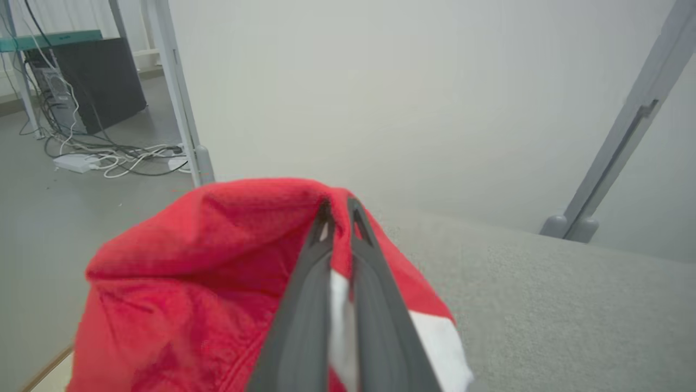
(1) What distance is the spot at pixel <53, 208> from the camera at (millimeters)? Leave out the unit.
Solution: 889
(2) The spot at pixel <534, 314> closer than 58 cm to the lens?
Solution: Yes.
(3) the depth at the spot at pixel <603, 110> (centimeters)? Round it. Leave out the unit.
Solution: 46
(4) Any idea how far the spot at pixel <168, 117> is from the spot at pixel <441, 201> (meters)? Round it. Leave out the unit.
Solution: 1.65
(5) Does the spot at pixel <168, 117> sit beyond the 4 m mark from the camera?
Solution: No.
